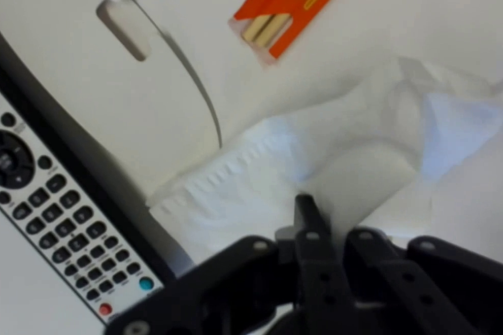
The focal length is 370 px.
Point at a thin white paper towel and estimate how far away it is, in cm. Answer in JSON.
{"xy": [342, 151], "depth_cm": 15.6}
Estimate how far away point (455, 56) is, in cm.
15.9
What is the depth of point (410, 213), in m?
0.169
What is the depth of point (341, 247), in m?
0.134
